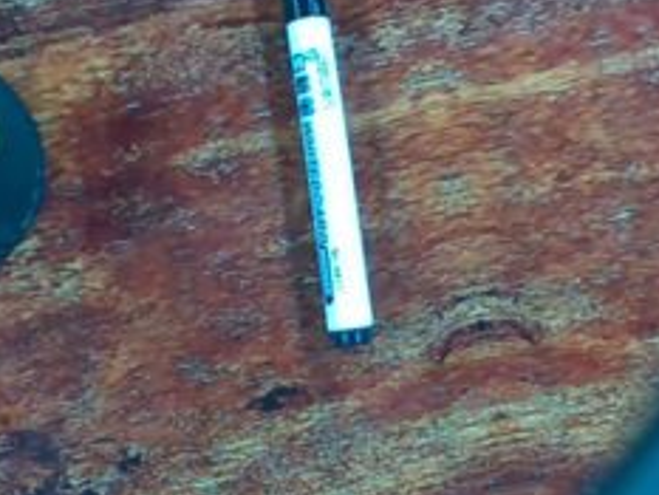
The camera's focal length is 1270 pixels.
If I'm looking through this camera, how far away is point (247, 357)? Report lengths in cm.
about 45 cm
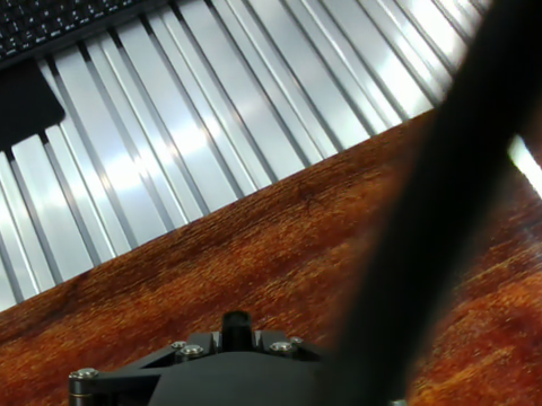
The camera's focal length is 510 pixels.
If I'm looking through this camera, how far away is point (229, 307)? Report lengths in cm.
about 49 cm
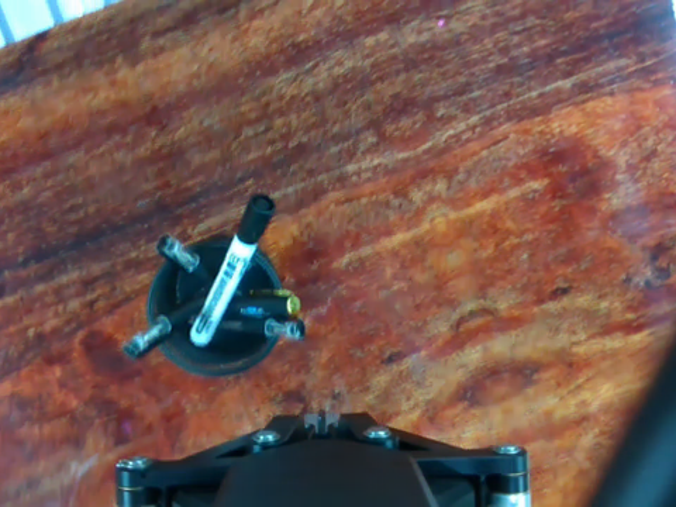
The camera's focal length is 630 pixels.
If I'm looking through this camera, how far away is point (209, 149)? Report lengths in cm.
about 49 cm
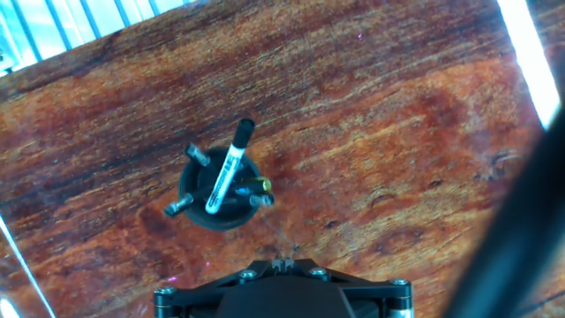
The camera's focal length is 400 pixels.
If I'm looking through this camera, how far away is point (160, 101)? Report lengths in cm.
about 52 cm
